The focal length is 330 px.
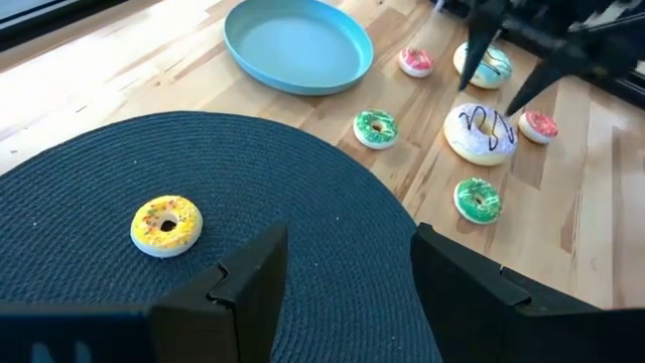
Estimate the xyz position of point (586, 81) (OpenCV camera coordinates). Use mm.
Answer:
(447, -176, 552)

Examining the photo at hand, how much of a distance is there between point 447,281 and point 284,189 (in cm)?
23.6

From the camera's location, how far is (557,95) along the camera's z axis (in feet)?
1.665

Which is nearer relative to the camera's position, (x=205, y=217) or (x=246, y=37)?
(x=205, y=217)

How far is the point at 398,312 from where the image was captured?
26.4 cm

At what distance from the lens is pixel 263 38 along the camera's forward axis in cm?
41.6

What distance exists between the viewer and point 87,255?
0.240 meters

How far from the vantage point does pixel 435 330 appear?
8.7 cm

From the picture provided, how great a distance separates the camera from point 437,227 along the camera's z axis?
31.9 centimetres

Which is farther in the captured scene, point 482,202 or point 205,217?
point 482,202

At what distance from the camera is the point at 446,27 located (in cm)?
54.5

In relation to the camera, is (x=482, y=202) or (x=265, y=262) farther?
(x=482, y=202)

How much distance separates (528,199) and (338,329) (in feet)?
0.884

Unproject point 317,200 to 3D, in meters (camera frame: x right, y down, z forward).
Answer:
(-0.006, 0.015, 0.306)

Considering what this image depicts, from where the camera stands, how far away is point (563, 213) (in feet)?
1.216

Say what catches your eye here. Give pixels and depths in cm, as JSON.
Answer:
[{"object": "tiny yellow donut", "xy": [166, 224], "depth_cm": 25.8}]

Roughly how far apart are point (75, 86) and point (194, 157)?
0.145 m

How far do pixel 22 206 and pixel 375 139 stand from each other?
1.015ft
